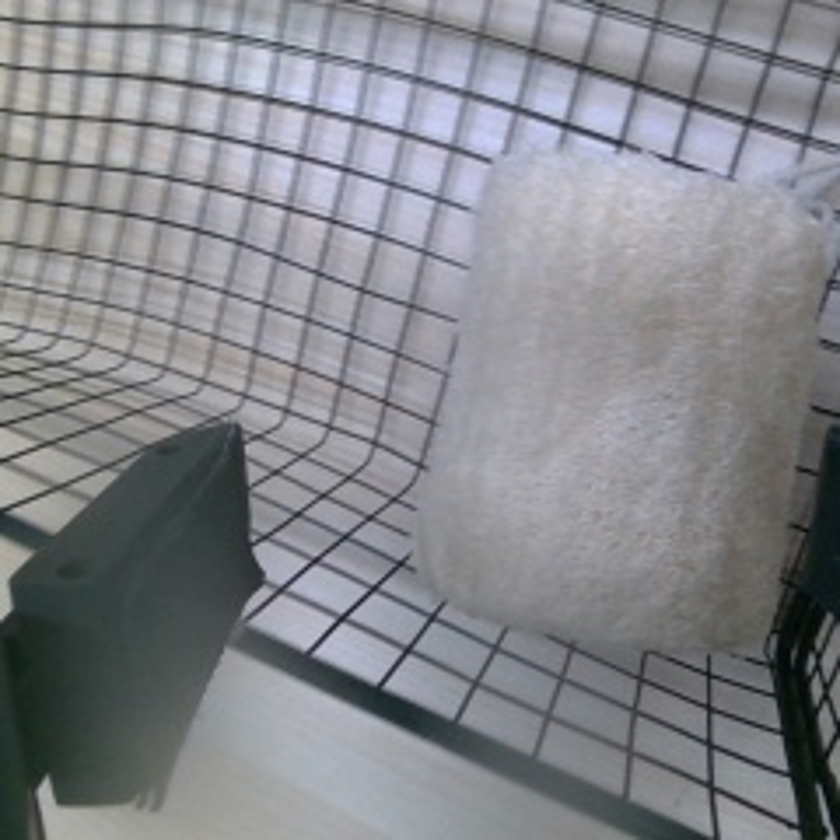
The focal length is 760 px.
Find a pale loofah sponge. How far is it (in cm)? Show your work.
Pixel: (607, 481)
Endpoints: (584, 637), (662, 167)
Apparent span = √((662 - 584)² + (637 - 167)²) = 476 px
Physical span ≈ 7.1 cm
Distance from the camera = focal length · physical span / apparent span = 760 · 7.1 / 476 = 11.3 cm
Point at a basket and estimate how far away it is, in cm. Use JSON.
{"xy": [99, 215], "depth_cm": 21.6}
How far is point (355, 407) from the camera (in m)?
0.197
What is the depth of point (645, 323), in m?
0.112
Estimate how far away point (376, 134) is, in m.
0.186
